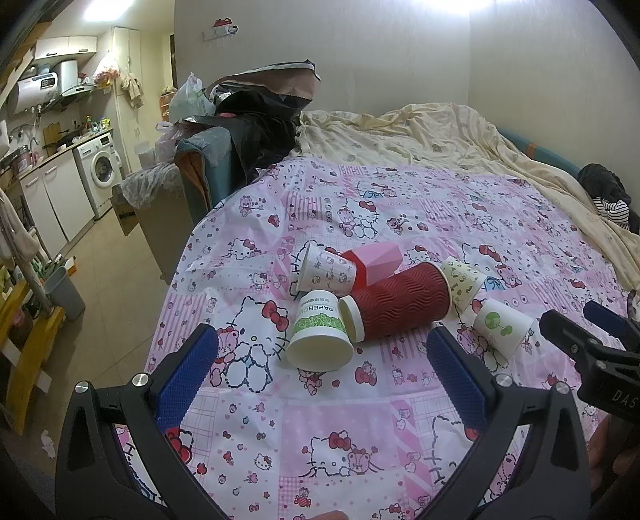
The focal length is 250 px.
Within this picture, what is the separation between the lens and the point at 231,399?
0.705 feet

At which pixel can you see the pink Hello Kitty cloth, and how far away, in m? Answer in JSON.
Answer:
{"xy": [320, 436], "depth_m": 0.202}

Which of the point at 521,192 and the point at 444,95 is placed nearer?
the point at 521,192

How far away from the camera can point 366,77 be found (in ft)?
4.17

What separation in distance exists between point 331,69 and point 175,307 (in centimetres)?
158.2

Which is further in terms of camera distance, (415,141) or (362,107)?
(362,107)

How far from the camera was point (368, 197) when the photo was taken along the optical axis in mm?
604

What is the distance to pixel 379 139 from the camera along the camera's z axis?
1.14 m

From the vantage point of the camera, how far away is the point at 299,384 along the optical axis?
25.2 cm

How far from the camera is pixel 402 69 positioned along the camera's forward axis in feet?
4.02

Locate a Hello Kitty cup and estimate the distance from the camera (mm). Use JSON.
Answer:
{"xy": [328, 272], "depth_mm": 324}

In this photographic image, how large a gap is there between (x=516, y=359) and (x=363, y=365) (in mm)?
237

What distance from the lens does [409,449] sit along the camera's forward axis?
18.4 centimetres

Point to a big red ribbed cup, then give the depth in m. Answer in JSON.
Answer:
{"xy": [400, 306], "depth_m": 0.269}

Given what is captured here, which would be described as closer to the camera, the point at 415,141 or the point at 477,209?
the point at 477,209

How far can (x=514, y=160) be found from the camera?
0.89m

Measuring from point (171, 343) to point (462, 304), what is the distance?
419 mm

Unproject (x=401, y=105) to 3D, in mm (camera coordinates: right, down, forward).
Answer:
(539, -1015, 1375)

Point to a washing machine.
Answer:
(102, 168)

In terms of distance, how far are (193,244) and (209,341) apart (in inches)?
14.23

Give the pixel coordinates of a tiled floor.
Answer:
(108, 288)

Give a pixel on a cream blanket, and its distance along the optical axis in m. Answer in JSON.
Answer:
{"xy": [440, 136], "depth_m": 1.171}

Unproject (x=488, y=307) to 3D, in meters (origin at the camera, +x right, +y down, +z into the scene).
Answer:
(0.232, 0.072, 0.281)
